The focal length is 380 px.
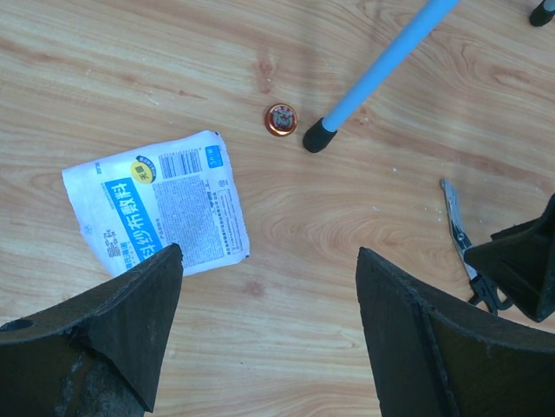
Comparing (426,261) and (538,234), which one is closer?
(538,234)

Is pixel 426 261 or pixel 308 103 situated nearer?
pixel 308 103

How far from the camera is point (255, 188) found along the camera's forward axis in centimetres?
29.5

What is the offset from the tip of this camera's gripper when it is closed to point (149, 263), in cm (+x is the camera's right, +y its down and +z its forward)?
(-3.7, -0.1, -3.1)

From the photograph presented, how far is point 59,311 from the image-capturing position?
0.274 ft

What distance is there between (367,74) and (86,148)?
0.649ft

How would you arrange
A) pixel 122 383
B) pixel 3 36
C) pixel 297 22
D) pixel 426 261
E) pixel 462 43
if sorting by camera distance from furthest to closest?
pixel 462 43 → pixel 426 261 → pixel 297 22 → pixel 3 36 → pixel 122 383

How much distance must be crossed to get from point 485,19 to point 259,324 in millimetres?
366

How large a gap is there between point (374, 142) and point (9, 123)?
276 millimetres

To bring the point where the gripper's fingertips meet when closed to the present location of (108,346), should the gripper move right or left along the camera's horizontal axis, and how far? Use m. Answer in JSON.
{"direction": "left", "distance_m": 0.033}

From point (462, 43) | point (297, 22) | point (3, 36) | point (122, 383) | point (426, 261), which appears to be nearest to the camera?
point (122, 383)

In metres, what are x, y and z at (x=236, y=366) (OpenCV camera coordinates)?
(-0.032, 0.121, 0.284)

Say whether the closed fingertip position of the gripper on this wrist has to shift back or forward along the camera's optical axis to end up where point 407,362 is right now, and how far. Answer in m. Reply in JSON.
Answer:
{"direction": "back", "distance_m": 0.053}

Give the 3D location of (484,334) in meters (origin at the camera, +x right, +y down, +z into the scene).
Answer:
(0.039, 0.024, 0.071)

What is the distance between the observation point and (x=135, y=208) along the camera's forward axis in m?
0.249

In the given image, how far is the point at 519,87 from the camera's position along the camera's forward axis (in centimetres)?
38.7

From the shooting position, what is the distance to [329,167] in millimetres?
316

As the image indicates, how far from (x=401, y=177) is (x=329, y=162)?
0.233 ft

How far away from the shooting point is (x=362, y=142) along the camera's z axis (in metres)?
0.327

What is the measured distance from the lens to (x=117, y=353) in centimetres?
8.6

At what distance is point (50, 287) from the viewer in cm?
24.7

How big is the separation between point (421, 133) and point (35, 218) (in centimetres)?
32.0

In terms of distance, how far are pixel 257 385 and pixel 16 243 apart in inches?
7.88

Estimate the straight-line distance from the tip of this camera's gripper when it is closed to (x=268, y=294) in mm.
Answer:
154

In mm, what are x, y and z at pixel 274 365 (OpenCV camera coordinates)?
(-3, 124, 294)

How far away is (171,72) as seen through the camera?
278 mm

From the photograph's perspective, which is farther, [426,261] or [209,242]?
[426,261]
